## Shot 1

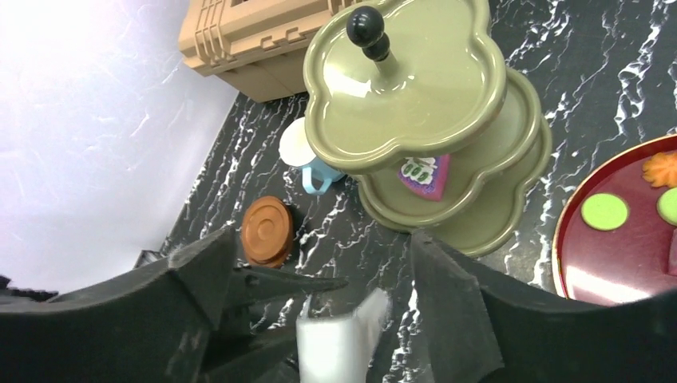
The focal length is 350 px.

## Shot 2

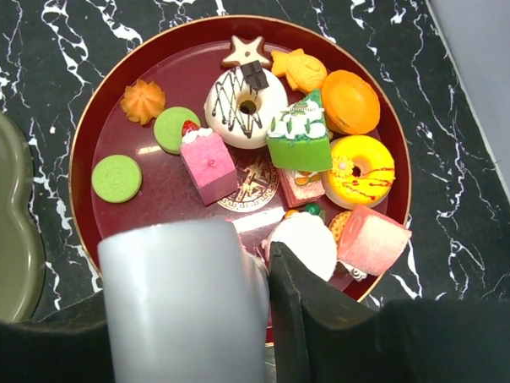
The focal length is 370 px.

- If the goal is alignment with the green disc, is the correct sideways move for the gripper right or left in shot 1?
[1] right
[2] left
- 1
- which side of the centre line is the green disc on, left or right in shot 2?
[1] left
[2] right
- 1
